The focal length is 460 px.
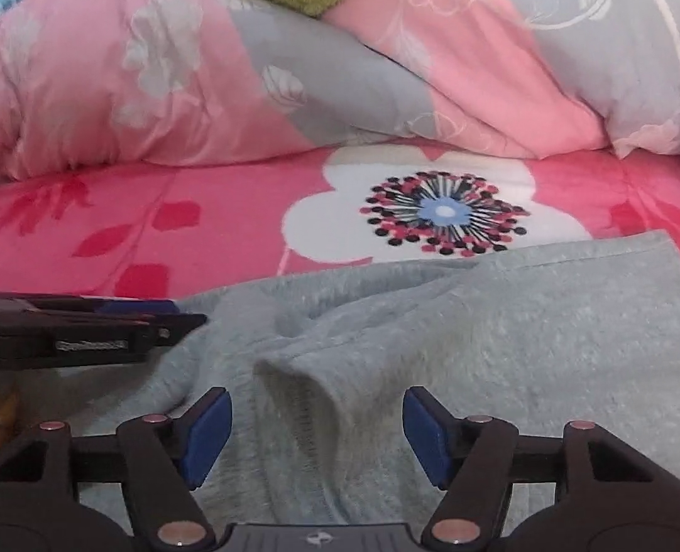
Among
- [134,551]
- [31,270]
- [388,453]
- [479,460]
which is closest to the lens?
[134,551]

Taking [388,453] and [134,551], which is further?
[388,453]

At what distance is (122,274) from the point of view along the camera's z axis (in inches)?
13.40

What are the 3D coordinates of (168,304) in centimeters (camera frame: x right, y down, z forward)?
(-10.9, 1.8, 28.5)

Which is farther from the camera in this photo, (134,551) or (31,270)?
(31,270)

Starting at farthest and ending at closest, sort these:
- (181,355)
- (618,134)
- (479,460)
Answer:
(618,134) → (181,355) → (479,460)

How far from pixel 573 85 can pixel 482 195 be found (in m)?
0.144

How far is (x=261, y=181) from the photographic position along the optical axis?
0.433 metres

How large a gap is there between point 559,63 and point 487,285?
233 millimetres

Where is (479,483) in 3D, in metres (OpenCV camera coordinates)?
(0.023, 0.034, 0.069)

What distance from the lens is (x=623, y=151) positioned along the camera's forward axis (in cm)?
43.2

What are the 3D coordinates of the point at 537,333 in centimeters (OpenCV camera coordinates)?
(11.6, 3.3, 25.8)

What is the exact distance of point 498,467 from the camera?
7.4 centimetres

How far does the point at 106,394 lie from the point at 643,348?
310 mm

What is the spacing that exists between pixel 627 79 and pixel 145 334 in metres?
0.453

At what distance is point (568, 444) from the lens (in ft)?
0.258

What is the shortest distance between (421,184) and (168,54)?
0.907 ft

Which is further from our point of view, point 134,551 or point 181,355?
point 181,355

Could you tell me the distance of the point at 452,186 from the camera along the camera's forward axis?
40.5cm

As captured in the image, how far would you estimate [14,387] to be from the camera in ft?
0.671

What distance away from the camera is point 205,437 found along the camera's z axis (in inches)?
3.95

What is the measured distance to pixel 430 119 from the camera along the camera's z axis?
410 mm

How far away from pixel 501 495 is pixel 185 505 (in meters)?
0.048
